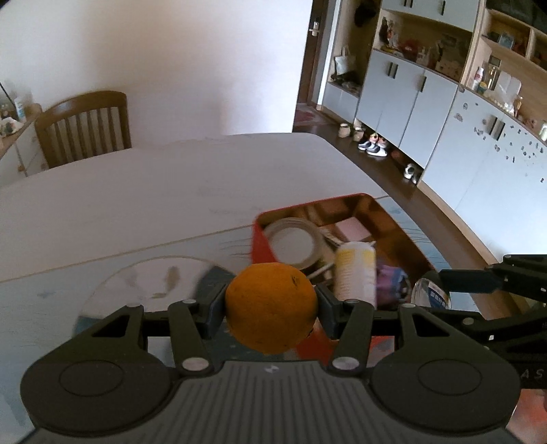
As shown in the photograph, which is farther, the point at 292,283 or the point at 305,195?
the point at 305,195

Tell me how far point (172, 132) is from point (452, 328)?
4.129 feet

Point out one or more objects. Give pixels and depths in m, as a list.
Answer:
- tape roll (294, 242): 0.305 m
- red tin box (342, 200): 0.346 m
- pale table (137, 191): 0.394 m
- orange (270, 307): 0.120 m

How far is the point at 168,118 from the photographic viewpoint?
3.410 ft

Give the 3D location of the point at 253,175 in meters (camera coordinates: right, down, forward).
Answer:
(-0.032, -0.094, 0.458)

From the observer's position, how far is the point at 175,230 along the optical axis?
1.139 ft

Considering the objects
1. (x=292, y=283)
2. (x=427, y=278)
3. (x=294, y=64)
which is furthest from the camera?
(x=294, y=64)

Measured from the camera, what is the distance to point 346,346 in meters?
0.067

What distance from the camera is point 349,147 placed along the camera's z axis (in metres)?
2.288

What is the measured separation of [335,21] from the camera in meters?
2.067

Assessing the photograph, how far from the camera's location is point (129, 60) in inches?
30.33

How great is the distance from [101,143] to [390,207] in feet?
3.699

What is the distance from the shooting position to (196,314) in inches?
4.16

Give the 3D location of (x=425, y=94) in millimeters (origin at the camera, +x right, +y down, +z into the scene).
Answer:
(1222, -1060, 1562)

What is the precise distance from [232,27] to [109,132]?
2.298 ft

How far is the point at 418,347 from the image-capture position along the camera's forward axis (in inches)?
2.37

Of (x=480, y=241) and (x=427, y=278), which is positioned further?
(x=480, y=241)

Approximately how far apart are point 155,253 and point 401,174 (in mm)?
2268
